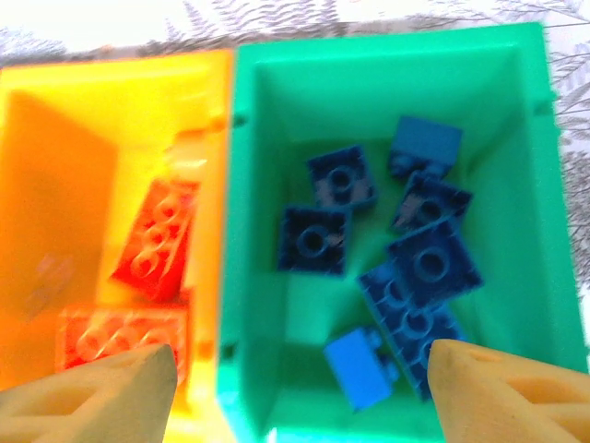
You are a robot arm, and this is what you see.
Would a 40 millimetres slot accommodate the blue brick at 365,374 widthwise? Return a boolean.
True

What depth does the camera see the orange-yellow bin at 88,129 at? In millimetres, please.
Around 206 millimetres.

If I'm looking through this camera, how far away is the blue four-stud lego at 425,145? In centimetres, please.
Around 17.5 centimetres.

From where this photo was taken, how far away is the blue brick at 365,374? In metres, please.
Around 0.159 metres.

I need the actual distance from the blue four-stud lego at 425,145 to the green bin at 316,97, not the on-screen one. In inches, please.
Around 2.3 inches.

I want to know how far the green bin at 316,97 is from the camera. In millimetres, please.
Around 167 millimetres.

